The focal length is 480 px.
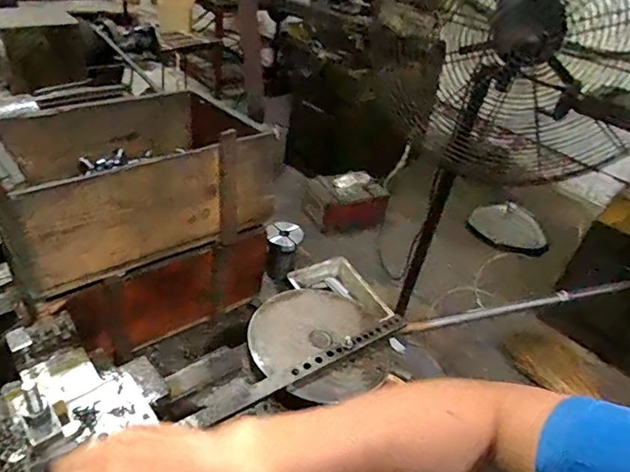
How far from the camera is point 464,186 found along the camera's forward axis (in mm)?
2656

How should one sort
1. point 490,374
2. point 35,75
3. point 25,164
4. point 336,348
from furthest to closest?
point 490,374
point 35,75
point 25,164
point 336,348

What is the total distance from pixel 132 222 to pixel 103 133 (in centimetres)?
22.1

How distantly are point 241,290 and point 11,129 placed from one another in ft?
1.393

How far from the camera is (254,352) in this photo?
609mm

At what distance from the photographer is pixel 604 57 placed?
1.098 metres

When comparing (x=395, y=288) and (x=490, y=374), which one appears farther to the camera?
(x=395, y=288)

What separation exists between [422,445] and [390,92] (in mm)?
2207

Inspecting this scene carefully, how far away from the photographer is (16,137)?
666 millimetres

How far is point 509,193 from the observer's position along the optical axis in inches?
106.33

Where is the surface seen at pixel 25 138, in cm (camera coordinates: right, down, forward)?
(-41.7, -14.1, 67.3)

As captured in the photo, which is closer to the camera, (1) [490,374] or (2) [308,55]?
(1) [490,374]

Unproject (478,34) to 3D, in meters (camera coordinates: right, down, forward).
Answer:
(0.349, -0.430, 1.054)

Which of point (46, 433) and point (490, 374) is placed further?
point (490, 374)

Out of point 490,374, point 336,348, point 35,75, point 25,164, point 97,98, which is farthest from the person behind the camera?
point 490,374

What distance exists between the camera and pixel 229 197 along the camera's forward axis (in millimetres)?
687

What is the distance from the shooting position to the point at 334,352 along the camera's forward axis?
0.617 metres

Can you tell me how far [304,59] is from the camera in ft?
8.655

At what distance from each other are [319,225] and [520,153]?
105.0 centimetres

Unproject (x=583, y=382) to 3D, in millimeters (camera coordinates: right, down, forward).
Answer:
(957, 525, 1787)

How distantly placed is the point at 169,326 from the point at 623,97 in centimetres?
149.4

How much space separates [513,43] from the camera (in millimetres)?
1048

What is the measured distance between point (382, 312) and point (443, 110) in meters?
1.717
